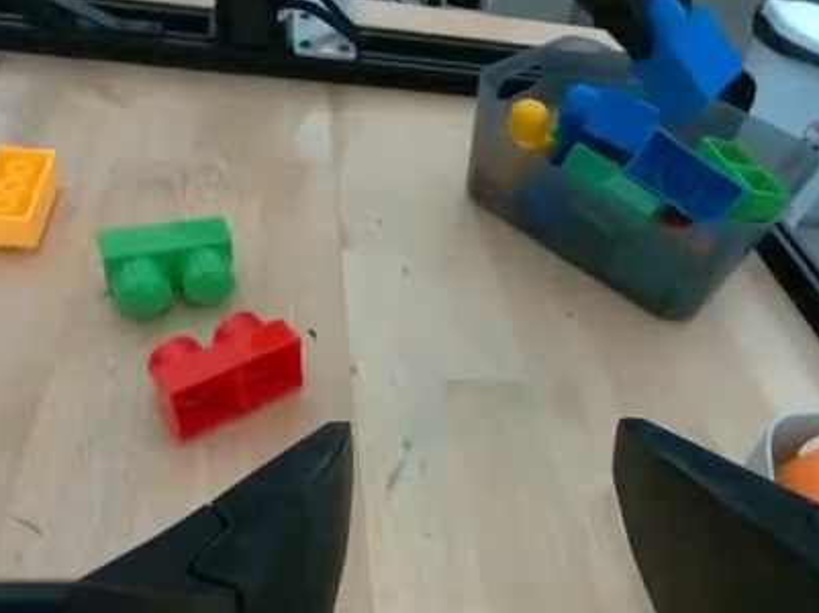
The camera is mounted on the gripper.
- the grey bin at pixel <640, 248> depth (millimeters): 389
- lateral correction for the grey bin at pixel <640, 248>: right
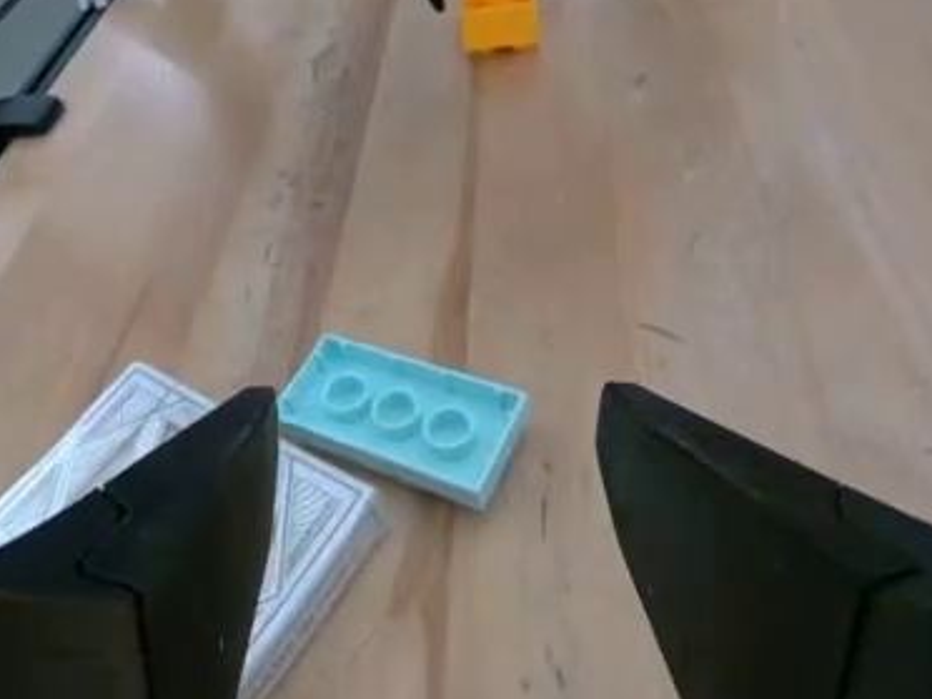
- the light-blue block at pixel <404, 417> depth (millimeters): 221
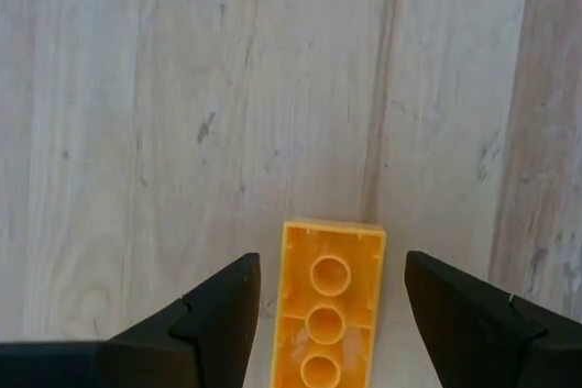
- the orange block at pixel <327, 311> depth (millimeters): 117
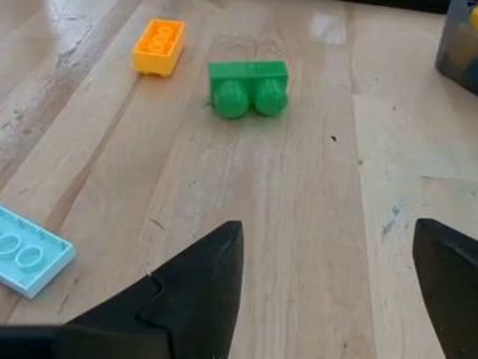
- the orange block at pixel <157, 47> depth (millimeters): 379
